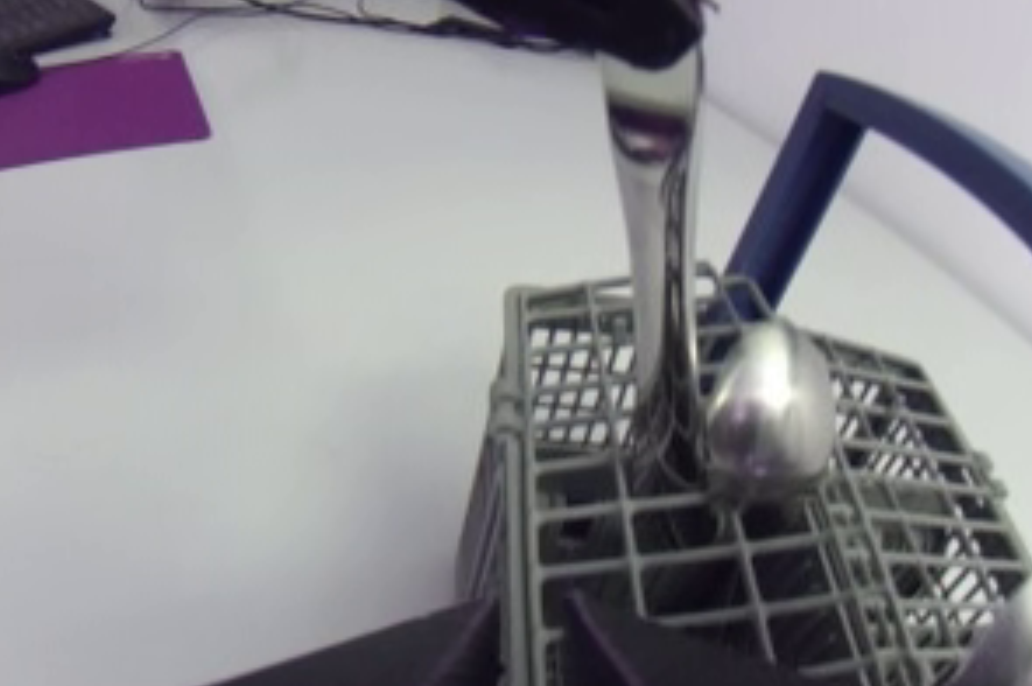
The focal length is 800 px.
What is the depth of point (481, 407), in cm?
37.9
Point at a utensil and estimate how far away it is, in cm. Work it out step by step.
Location: (771, 407)
Edges: (769, 320), (769, 498)
Apparent span = 498 − 320 = 178 px
Real span ≈ 4.1 cm
Distance from the camera = focal length × real span ÷ apparent span = 800 × 4.1 ÷ 178 = 18.4 cm
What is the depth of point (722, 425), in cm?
17.1
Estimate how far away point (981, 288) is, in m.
0.627
